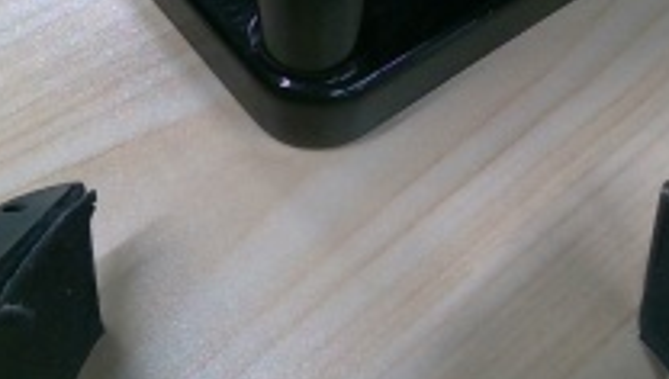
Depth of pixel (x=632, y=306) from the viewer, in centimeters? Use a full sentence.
Pixel (x=632, y=306) has a depth from the camera of 10.6cm.

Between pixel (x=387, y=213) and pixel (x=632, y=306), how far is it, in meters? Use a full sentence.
From pixel (x=632, y=306) to pixel (x=387, y=213) it is 0.039m.

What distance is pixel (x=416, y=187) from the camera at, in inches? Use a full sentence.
Measured from the camera, pixel (x=416, y=187) is 4.5in away.

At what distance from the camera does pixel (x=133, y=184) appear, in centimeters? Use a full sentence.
The z-distance from the camera to pixel (x=133, y=184) is 11.1cm.

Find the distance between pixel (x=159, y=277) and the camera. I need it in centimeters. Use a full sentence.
The distance from the camera to pixel (x=159, y=277) is 10.5cm.

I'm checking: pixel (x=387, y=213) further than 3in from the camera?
Yes.

